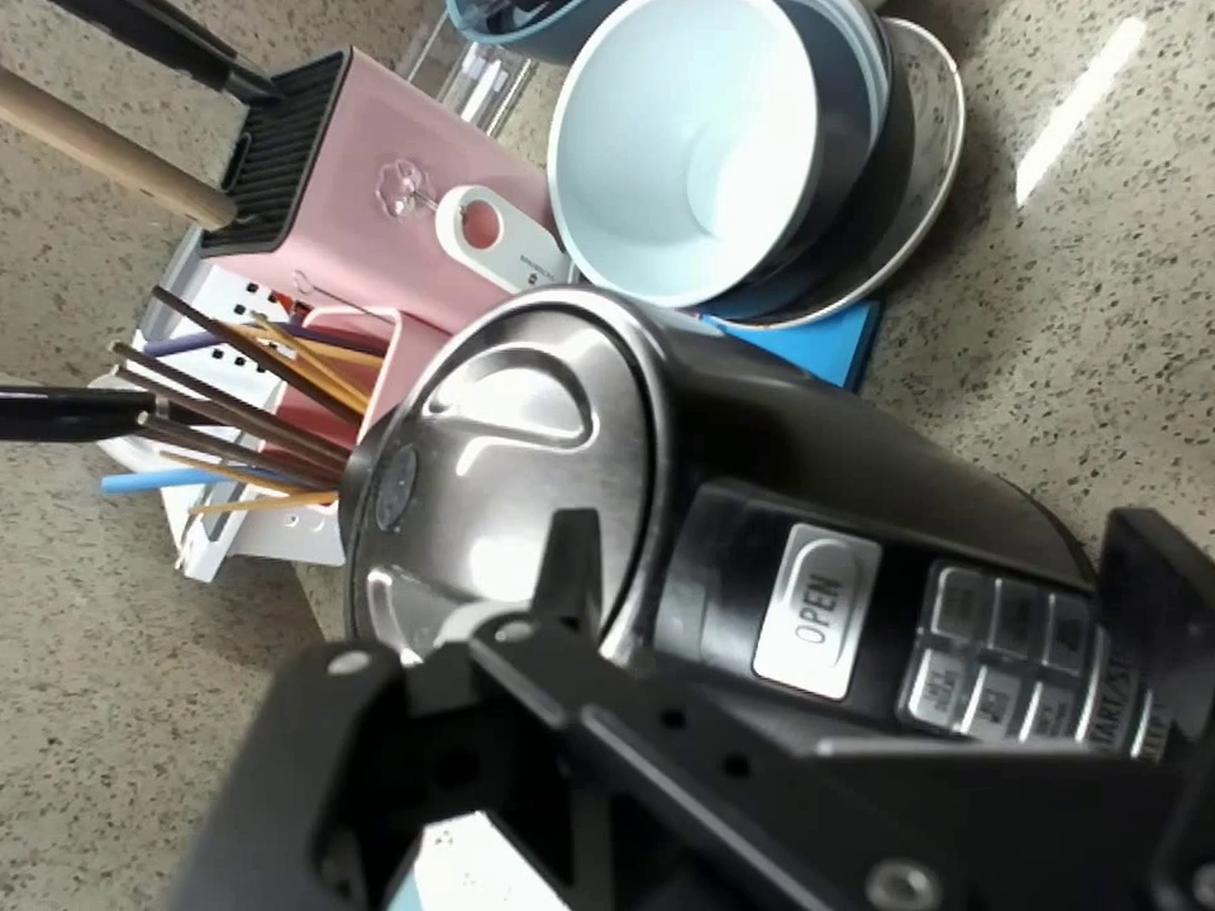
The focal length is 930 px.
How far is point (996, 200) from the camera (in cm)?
43.7
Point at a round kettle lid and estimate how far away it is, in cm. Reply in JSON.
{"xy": [509, 444], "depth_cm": 21.2}
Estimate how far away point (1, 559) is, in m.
0.56
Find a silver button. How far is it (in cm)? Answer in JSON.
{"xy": [1072, 618], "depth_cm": 17.3}
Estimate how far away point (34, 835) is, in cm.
42.5
